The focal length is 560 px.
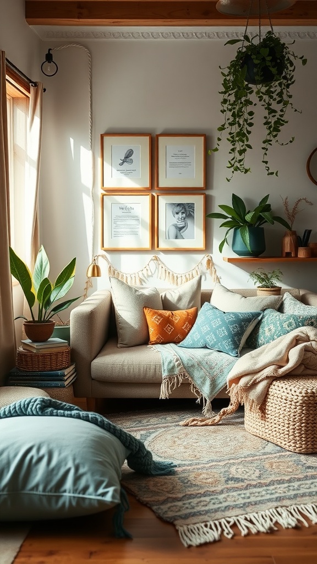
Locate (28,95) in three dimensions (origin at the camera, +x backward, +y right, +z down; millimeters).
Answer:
(-3932, -902, -1300)

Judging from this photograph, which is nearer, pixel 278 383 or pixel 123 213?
pixel 278 383

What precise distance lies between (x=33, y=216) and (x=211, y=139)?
1447 mm

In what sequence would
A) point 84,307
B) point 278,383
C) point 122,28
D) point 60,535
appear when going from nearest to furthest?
point 60,535, point 278,383, point 84,307, point 122,28

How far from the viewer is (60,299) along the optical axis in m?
4.39

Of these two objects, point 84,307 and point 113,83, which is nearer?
point 84,307

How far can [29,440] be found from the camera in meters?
2.03

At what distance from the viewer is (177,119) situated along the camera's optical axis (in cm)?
425

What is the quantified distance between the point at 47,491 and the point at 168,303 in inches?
84.3

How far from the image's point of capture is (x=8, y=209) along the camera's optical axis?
338cm

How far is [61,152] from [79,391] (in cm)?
190

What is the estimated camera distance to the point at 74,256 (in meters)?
4.33

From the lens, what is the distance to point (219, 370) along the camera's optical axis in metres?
3.25

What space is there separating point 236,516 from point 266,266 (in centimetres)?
253

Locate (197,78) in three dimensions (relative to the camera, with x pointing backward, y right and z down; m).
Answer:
(-4.23, 0.29, -1.52)

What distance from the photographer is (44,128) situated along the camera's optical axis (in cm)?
428

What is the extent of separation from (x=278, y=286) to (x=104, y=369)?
64.9 inches

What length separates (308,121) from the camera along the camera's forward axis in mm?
4250

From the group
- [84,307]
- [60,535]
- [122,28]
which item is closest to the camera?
[60,535]

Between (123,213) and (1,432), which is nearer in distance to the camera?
(1,432)

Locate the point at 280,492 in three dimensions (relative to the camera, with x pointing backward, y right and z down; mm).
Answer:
(-2283, 495, 849)

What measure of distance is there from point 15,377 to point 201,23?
8.93 ft

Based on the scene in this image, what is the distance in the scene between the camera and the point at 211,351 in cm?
342
